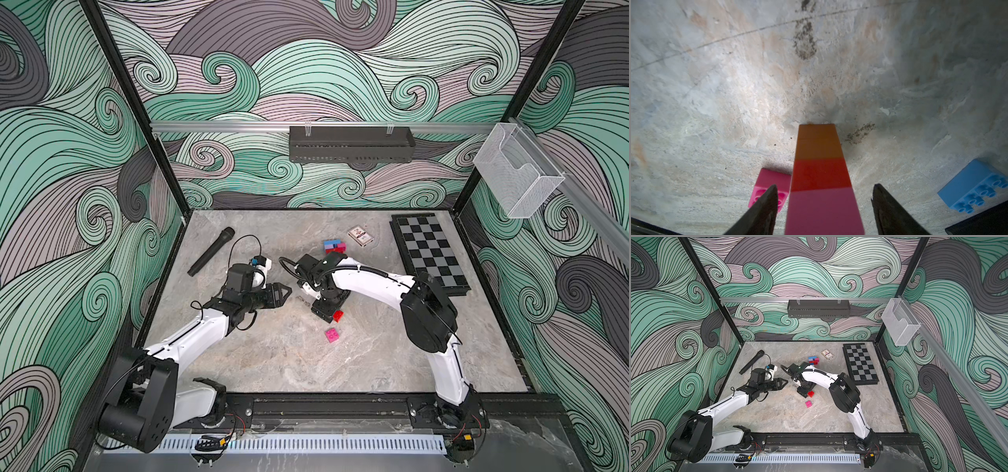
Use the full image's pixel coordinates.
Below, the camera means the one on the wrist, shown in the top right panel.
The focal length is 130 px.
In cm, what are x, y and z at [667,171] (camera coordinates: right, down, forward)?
(-14.5, 4.8, 12.3)

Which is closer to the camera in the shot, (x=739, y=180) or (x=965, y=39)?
(x=965, y=39)

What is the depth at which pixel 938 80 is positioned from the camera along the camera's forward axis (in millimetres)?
110

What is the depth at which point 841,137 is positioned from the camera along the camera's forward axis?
4.96 inches

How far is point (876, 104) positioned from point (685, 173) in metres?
0.188

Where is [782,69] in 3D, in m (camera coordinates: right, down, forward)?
(-0.029, -0.031, 0.093)

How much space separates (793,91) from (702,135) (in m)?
0.085

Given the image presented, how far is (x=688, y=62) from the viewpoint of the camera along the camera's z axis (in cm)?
8.6

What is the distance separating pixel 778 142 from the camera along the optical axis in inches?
4.75

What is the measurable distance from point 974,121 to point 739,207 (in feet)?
0.894

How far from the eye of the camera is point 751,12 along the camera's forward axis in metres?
0.077

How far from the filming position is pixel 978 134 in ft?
0.469

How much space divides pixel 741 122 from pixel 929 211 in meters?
0.286

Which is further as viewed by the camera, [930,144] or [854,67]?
[930,144]

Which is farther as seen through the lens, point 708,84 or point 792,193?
point 708,84

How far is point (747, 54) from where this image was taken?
8.7 centimetres

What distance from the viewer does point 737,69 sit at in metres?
0.090

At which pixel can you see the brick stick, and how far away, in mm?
(819, 152), 89 mm
